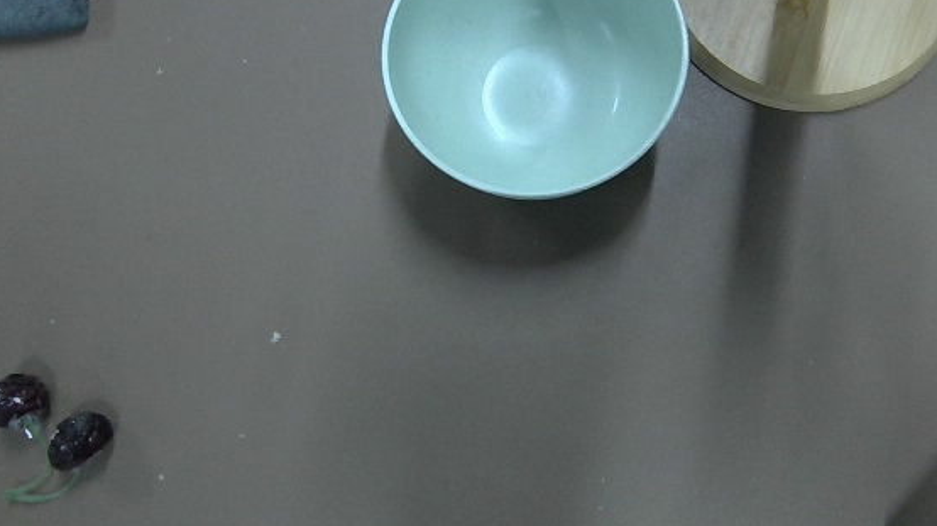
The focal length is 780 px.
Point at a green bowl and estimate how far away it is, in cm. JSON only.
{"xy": [536, 48], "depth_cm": 38.9}
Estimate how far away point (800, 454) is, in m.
0.35
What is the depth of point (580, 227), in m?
0.38
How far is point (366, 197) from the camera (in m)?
0.39
